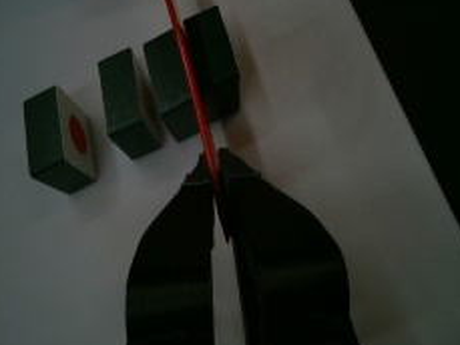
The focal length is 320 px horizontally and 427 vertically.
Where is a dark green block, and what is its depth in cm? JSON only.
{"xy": [61, 161], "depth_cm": 16.7}
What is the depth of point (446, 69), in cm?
18.4
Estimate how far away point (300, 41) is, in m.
0.196
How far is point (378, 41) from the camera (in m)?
0.192
